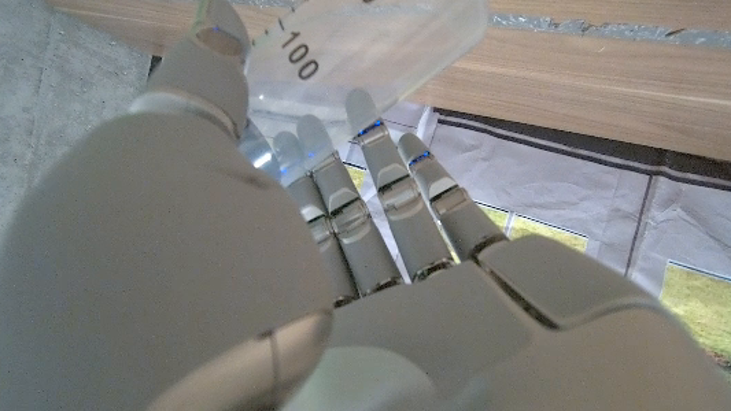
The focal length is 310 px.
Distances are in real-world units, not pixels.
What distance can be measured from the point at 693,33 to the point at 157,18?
0.679 meters

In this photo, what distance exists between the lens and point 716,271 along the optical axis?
1.298ft

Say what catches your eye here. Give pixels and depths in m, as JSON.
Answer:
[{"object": "barrel", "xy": [357, 0], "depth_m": 0.112}]

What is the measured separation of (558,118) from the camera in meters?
0.435

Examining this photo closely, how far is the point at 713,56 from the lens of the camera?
237 mm

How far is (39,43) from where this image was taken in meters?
0.615

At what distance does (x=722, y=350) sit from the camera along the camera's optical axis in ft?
1.256

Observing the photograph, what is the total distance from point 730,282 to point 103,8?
1.025 m

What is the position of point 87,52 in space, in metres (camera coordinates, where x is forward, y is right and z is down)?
(0.684, -0.584, -0.295)

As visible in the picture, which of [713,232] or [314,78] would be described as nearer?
[314,78]

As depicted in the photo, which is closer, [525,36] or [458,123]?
[525,36]

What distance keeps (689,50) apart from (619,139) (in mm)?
240

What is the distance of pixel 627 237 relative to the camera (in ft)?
1.439

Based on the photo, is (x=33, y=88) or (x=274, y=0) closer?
(x=274, y=0)

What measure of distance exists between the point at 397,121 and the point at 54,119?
2.291 ft

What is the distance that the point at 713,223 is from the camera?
0.405 metres

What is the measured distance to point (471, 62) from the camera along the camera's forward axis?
1.184 feet

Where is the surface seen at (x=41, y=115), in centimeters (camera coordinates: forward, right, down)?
(64.2, -63.6, -16.2)
